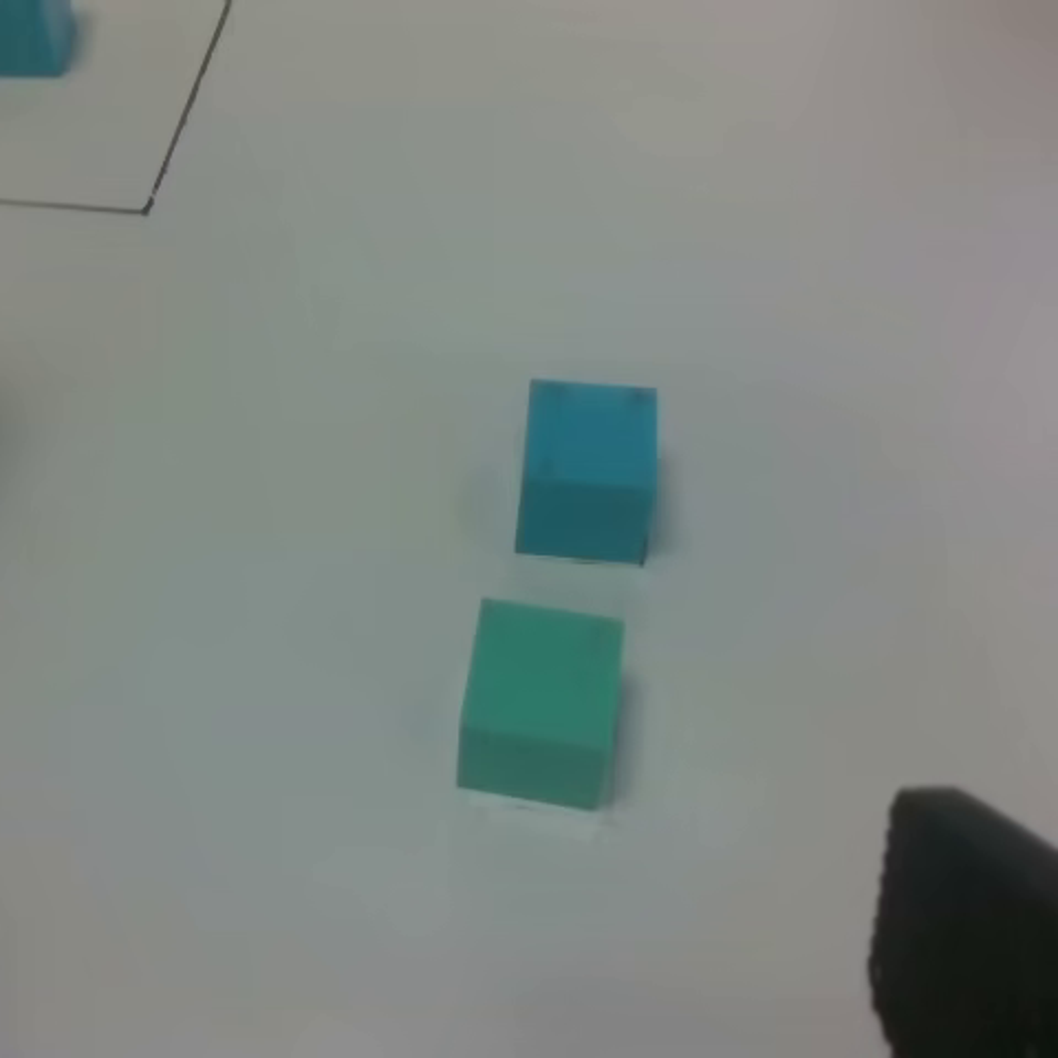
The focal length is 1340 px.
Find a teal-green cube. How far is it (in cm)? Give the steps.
Position in the image: (545, 666)
Opposite edges: (528, 798), (558, 611)
Size in the image = sqrt((558 - 528)^2 + (798 - 611)^2) = 189 px
True size ≈ 5.3 cm
Depth = focal length * true size / size in the image = 1340 * 5.3 / 189 = 37.6 cm
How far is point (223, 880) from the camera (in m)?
0.368
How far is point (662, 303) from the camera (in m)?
0.506
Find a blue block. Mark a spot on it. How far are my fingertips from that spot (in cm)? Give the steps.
Where the fingertips would meet: at (385, 865), depth ≈ 12.0 cm
Blue block: at (589, 446), depth ≈ 40.9 cm
Ahead = object depth - fingertip depth = 40.9 - 12.0 = 28.9 cm
Right of the fingertips ≈ 6.8 cm
Down from the fingertips ≈ -5.6 cm
Total distance = sqrt(ahead^2 + right^2 + down^2) = sqrt(28.9^2 + 6.8^2 + (-5.6)^2) = 30.2 cm
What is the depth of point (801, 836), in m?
0.374
